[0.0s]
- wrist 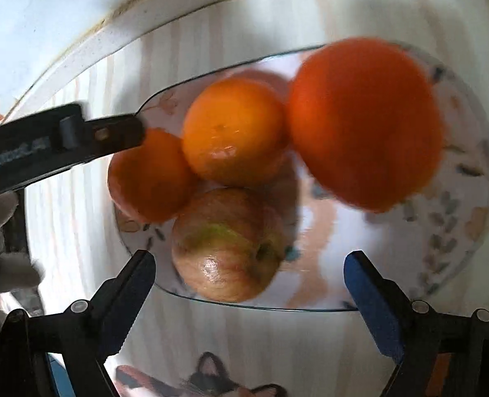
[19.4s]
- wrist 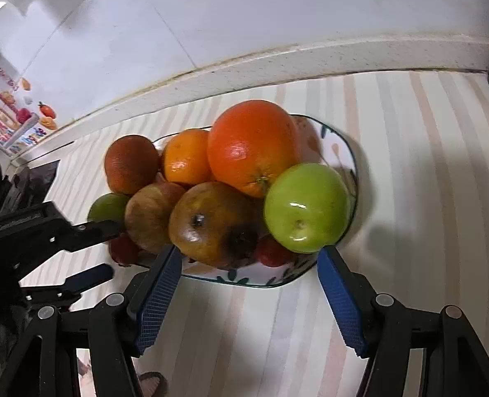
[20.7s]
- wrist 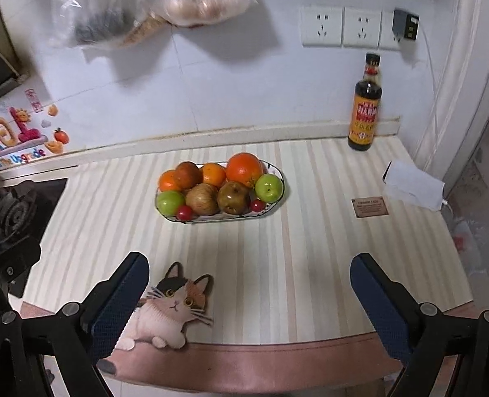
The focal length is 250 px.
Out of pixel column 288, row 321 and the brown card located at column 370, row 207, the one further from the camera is the brown card located at column 370, row 207.
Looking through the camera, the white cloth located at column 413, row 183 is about 48 centimeters away.
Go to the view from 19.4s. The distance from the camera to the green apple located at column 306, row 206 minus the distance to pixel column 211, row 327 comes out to -6 centimeters.
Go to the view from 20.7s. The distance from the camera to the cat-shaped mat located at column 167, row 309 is 40 centimeters.
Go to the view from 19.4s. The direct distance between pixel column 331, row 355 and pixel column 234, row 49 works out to 33 centimeters.
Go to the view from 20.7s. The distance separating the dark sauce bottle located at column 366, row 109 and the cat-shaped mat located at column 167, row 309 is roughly 57 centimeters.
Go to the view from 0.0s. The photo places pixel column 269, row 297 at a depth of 15 centimeters.
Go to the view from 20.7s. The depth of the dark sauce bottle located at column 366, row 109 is 49 centimeters.
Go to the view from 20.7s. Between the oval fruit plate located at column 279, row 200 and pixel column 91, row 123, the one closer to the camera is the oval fruit plate located at column 279, row 200.
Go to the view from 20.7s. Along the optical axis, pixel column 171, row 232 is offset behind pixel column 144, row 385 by 17 centimeters.
